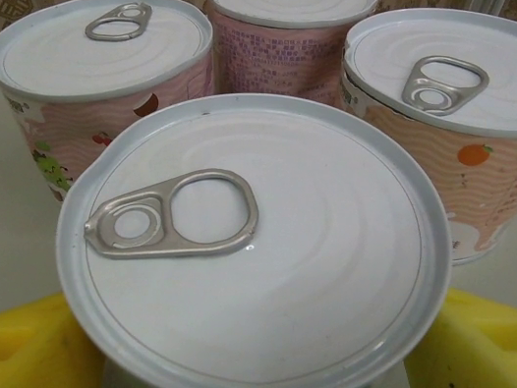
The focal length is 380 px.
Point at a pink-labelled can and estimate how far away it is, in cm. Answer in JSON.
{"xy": [82, 68], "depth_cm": 11.7}
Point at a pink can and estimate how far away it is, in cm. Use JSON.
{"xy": [457, 83], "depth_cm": 11.3}
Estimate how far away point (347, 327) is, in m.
0.06
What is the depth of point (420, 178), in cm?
7.9
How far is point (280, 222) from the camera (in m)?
0.07
